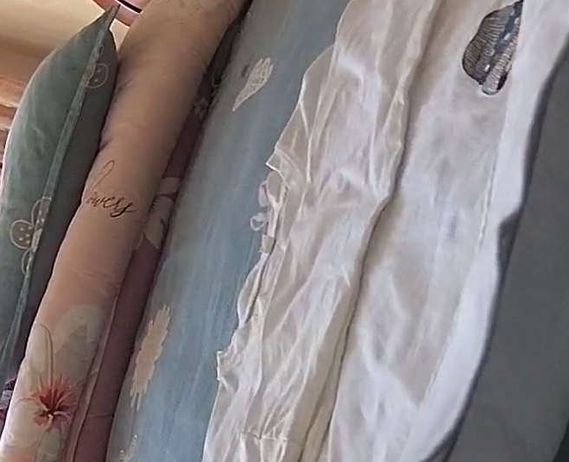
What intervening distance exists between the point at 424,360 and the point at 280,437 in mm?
129

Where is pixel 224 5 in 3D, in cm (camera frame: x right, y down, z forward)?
(-11.7, -40.8, 110.7)

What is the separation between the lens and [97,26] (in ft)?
3.554

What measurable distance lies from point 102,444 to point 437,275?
2.723ft

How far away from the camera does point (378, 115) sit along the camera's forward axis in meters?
0.402

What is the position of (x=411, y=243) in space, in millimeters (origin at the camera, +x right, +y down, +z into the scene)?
(65, 6, 327)

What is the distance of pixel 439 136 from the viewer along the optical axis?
1.114 ft

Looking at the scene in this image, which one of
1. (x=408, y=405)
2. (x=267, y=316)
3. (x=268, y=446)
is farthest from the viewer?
(x=267, y=316)

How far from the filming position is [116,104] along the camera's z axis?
1.115 m

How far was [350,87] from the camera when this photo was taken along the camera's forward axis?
18.67 inches

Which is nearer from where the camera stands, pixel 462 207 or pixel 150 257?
pixel 462 207

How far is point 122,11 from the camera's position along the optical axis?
1794 millimetres

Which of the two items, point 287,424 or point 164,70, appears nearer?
point 287,424

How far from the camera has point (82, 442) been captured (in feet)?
3.145

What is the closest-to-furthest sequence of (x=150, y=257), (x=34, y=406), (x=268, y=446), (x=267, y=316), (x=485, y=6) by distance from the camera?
(x=485, y=6) < (x=268, y=446) < (x=267, y=316) < (x=34, y=406) < (x=150, y=257)

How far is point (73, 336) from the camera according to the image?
3.151 feet

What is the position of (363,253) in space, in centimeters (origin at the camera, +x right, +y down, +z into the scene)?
(4.5, 1.3, 36.2)

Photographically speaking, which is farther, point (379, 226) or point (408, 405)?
point (379, 226)

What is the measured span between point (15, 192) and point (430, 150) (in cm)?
94.8

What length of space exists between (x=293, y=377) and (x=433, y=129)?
0.175 metres

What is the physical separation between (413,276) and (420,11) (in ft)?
0.649

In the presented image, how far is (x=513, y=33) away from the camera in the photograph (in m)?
0.309

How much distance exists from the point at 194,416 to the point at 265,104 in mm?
354
